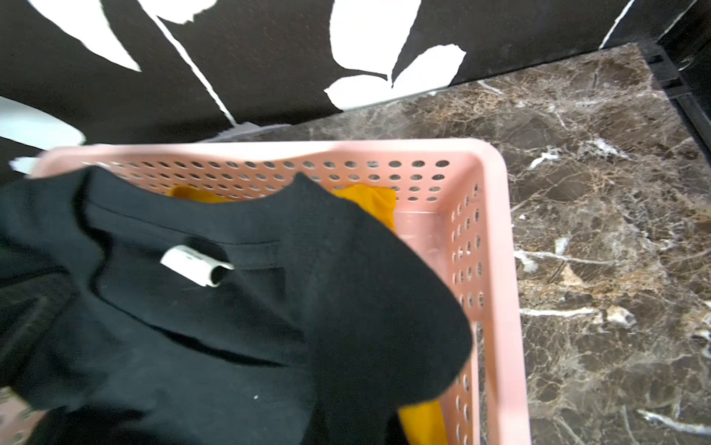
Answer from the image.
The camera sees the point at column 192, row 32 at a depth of 185 mm.
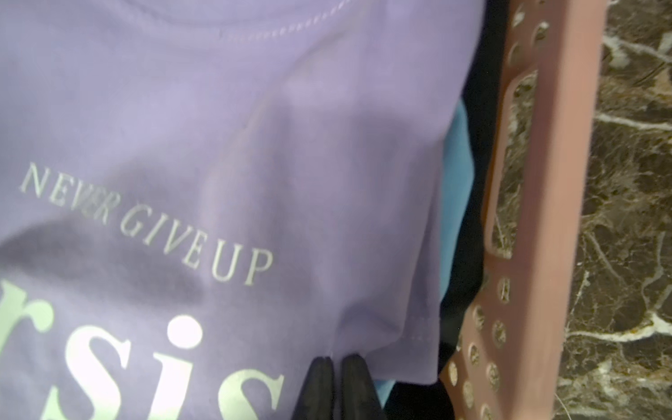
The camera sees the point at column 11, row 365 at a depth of 100 mm.
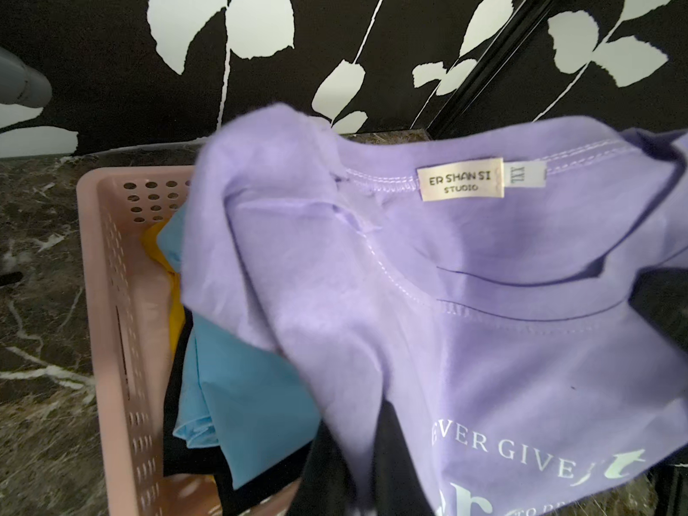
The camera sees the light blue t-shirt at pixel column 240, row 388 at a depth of 232 mm.
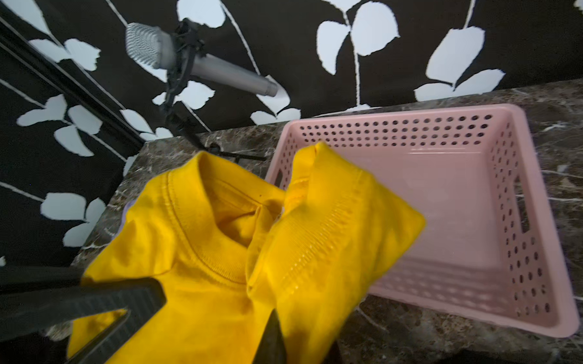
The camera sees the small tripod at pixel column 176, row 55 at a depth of 315 mm.
